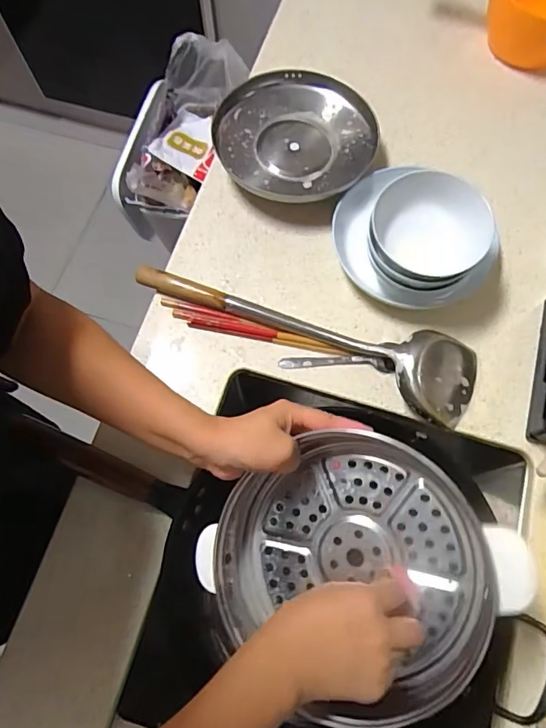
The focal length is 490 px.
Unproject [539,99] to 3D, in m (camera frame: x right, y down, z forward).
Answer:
(0.390, -0.387, 0.723)

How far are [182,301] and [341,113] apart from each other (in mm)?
341

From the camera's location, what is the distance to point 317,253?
2.063 ft

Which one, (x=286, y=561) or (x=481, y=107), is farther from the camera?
(x=481, y=107)

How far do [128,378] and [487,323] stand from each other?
0.429m

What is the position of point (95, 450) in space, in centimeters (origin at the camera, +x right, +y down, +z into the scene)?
(-18.4, 9.0, 51.0)

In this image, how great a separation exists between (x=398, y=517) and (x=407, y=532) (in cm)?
1.4

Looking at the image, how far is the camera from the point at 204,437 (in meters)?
0.394

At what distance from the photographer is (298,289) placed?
0.618 metres

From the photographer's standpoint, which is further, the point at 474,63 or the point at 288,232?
the point at 474,63

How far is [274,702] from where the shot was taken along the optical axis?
0.324 metres

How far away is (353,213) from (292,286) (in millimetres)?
118

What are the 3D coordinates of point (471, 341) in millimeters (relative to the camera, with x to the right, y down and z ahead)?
(237, -27, 591)

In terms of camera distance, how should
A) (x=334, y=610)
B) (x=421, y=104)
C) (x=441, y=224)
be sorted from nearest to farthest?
(x=334, y=610)
(x=441, y=224)
(x=421, y=104)

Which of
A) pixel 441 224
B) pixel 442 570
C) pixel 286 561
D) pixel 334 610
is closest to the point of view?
pixel 334 610

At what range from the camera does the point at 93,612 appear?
0.493 meters

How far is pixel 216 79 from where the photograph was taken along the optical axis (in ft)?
2.627

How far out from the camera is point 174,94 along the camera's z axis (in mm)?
814

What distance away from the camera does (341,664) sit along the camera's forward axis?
332 mm

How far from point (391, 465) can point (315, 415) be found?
3.24 inches

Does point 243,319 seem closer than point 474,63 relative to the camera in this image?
Yes

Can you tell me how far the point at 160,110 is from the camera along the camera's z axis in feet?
2.702

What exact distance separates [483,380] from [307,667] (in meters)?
0.375
